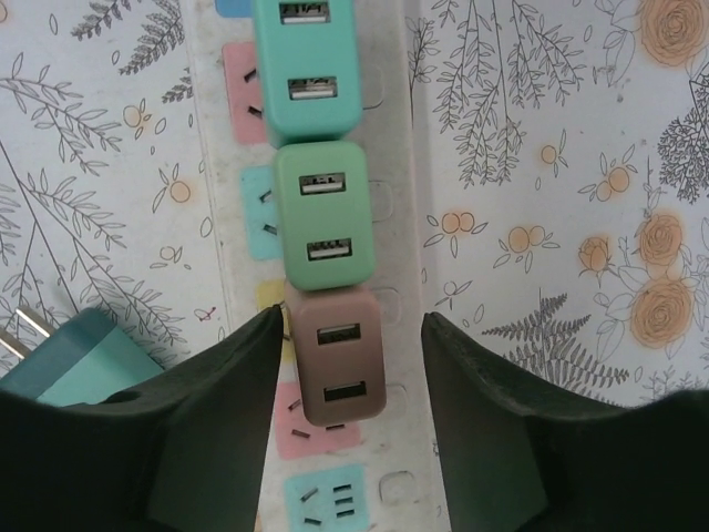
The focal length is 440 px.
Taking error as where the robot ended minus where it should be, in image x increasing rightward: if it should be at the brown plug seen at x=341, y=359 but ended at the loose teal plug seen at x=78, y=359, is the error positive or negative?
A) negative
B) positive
A
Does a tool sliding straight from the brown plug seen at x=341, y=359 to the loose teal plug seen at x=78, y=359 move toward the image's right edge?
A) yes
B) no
B
